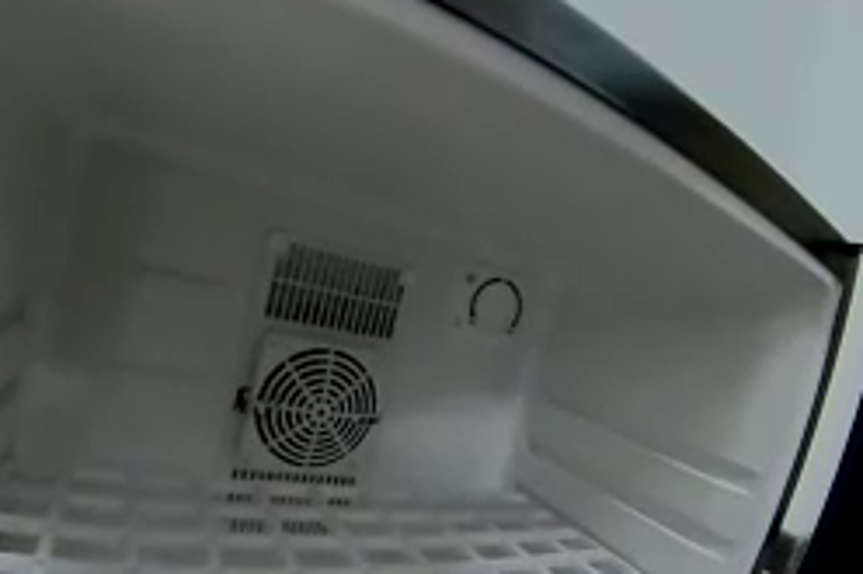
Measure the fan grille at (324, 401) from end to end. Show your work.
Physical span ≈ 8.3 cm
Edge pixels: (261, 443), (368, 372)
Apparent span = sqrt((368 - 261)^2 + (443 - 372)^2) = 128 px
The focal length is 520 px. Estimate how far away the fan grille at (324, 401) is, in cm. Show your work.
Distance from the camera = focal length * physical span / apparent span = 520 * 8.3 / 128 = 33.7 cm
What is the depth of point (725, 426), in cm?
26.6
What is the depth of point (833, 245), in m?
0.220
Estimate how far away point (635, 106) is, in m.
0.143
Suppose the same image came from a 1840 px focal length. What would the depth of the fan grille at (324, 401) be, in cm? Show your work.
Distance from the camera = focal length * physical span / apparent span = 1840 * 8.3 / 128 = 119.3 cm
